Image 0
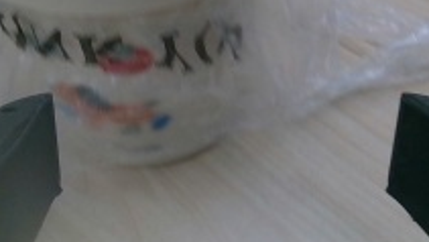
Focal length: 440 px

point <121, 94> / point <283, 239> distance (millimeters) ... 106
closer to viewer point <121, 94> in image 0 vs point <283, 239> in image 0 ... point <121, 94> in image 0
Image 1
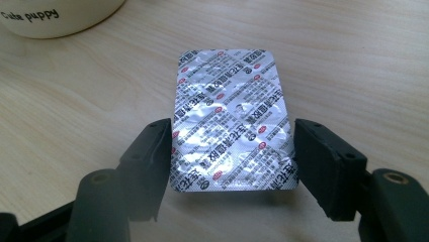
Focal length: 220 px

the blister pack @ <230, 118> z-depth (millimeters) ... 90
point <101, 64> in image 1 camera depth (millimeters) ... 175
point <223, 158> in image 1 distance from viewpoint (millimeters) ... 83
